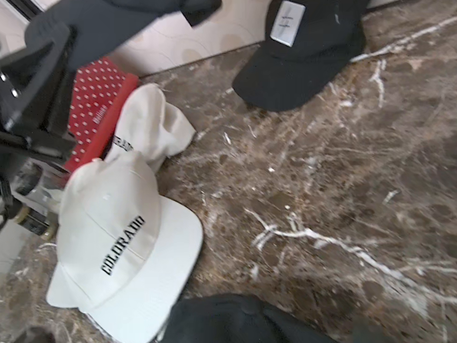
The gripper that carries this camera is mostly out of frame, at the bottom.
Q: Needed: the hand-frame displacement taking the fingertips to the black cap located at [313, 17].
A: right by 14.1 cm, then up by 6.3 cm, then forward by 37.9 cm
